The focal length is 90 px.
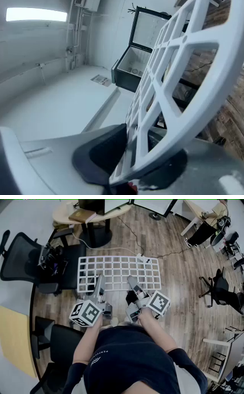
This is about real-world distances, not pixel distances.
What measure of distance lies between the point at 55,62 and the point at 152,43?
2265 mm

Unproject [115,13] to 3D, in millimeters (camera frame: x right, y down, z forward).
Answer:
(-261, -2324, 1756)

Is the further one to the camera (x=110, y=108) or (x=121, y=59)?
(x=110, y=108)

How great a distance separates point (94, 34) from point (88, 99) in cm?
214.2

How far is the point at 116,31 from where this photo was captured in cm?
209.0

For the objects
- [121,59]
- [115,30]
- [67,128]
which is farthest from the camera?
[115,30]

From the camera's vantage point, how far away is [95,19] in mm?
1978

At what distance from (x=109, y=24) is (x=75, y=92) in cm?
210.7

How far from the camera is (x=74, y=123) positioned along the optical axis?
1243mm

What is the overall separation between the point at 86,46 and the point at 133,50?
245.0cm

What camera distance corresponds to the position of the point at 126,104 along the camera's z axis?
1.89 metres

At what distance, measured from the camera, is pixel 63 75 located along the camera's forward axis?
82.85 inches

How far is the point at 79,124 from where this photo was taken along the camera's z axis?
125.8 cm

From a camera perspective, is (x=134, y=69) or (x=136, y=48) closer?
(x=136, y=48)

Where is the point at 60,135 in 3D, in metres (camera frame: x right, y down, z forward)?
(-0.853, 0.542, 1.066)

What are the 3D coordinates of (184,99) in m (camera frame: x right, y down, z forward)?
(1.177, 0.067, 1.397)

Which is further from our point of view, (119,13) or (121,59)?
(119,13)

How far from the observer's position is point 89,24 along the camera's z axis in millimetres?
2071

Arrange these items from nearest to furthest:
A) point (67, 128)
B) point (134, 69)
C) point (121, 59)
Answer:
point (121, 59)
point (134, 69)
point (67, 128)

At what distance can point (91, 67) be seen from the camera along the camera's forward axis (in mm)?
2788

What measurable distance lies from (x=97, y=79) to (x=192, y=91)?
2209 mm

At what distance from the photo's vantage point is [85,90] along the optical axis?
6.186ft

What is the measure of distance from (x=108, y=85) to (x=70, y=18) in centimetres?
199.9
